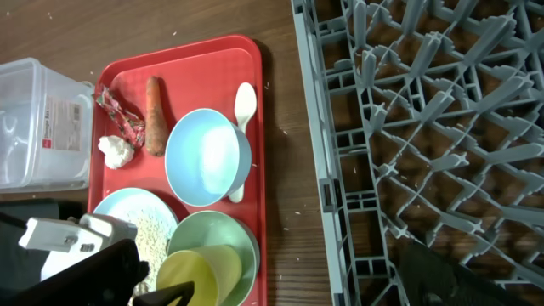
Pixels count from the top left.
In this image, is the light blue bowl at (208, 150) less than 600 mm from the tips of the fingers?

yes

Along the gripper's axis, how far is the orange carrot at (155, 122) ahead of the jaws?

300 mm ahead.

How much lateral travel brings the tool tip in line with the orange carrot at (155, 122)?

Roughly 163 mm to the left for the orange carrot at (155, 122).

